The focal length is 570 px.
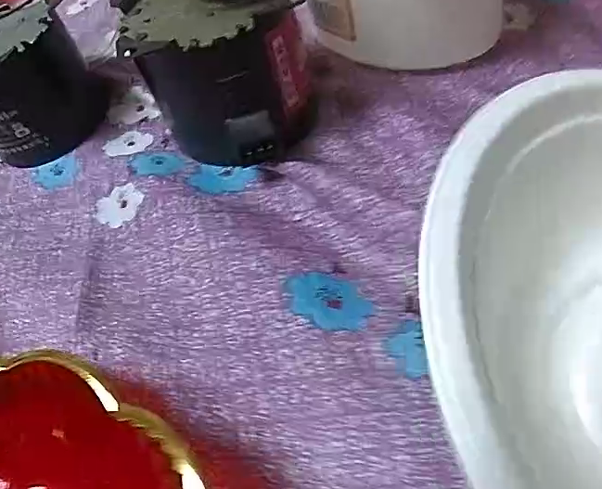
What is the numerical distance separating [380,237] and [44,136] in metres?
0.14

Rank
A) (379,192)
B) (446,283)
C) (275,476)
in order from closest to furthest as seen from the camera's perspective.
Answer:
(446,283) → (275,476) → (379,192)

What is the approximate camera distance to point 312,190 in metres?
0.18

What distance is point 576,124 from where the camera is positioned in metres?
0.12

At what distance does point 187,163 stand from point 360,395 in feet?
0.35

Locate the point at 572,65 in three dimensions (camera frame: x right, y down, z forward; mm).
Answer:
(114, -79, 210)

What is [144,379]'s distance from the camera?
15.3cm

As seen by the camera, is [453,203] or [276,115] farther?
[276,115]

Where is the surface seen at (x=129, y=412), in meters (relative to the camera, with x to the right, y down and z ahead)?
(-0.038, 0.037, 0.120)

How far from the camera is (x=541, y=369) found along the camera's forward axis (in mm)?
127

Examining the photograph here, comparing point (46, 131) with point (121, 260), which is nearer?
point (121, 260)

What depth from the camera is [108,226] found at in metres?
0.19

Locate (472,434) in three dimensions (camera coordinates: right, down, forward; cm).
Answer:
(2.9, 2.9, 8.6)

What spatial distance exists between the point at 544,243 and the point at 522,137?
2.5cm

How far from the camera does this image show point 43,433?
134 mm

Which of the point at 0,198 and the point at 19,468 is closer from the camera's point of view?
the point at 19,468

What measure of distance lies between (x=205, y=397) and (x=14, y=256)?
10.0 centimetres

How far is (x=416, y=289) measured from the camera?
156 mm

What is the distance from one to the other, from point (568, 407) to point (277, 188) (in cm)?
11.0

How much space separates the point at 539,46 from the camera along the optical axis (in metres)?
0.22

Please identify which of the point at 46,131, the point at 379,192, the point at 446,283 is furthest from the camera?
the point at 46,131

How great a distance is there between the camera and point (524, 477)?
84mm

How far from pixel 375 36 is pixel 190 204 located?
95 mm
